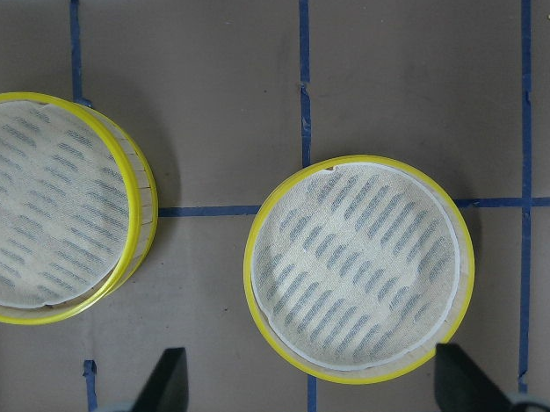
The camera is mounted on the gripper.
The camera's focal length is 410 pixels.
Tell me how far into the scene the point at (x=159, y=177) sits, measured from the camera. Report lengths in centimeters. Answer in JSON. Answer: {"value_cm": 44.3}
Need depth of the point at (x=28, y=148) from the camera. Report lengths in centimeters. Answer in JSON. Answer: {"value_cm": 41.4}
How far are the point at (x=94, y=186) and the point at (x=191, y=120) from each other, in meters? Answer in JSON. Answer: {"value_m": 0.121}
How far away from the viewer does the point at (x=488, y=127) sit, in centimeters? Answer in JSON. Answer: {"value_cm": 44.0}
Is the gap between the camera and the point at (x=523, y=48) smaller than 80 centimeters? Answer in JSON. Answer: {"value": true}
